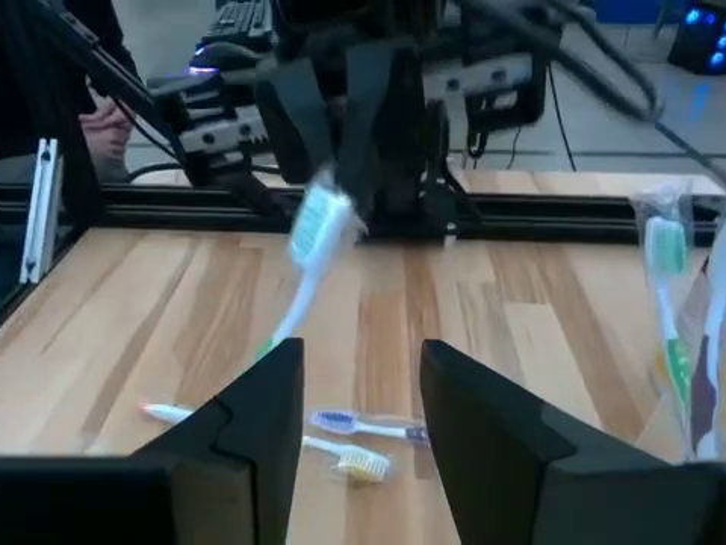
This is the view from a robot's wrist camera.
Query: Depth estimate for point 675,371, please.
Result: Roughly 277 mm from the viewpoint.
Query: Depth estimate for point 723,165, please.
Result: Roughly 2819 mm from the viewpoint.
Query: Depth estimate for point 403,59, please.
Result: Roughly 204 mm from the viewpoint.
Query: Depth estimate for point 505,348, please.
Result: Roughly 415 mm from the viewpoint.
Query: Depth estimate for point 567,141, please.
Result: Roughly 3113 mm from the viewpoint.
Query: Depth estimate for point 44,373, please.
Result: Roughly 369 mm from the viewpoint.
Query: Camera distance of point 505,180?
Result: Around 667 mm.
